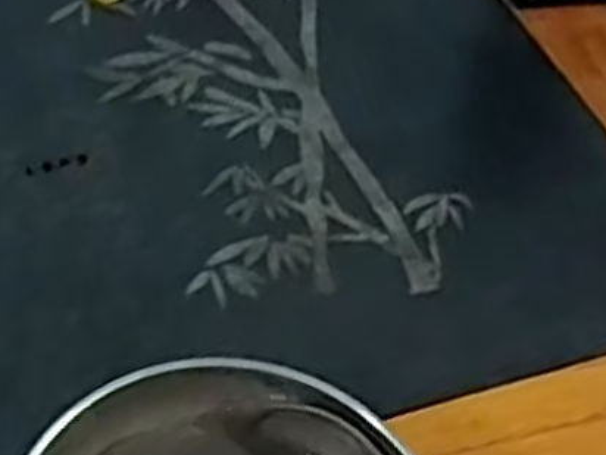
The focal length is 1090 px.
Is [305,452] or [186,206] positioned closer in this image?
[305,452]

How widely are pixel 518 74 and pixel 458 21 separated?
0.06m

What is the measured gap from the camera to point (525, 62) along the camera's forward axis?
685 millimetres

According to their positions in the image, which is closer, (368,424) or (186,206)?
(368,424)

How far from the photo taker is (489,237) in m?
0.59

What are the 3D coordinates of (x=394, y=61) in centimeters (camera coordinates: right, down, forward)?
(5.4, -10.1, 67.8)

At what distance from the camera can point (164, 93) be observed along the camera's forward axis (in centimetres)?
62.7

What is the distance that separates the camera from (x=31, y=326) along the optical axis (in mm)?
506

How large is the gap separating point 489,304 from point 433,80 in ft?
0.54

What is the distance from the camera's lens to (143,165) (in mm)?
592

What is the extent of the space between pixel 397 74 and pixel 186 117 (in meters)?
0.14

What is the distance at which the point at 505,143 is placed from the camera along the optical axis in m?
0.64

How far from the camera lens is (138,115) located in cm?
61.7

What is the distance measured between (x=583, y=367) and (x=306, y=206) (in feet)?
0.52

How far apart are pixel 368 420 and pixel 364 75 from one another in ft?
1.01

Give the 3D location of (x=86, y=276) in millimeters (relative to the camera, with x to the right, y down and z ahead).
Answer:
(-107, 24, 527)

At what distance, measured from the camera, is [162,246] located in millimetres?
551

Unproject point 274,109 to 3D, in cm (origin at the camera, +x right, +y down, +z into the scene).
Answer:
(-1.8, -6.8, 63.2)

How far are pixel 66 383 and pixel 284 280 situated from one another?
0.13 meters

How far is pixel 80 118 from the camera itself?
23.92 inches
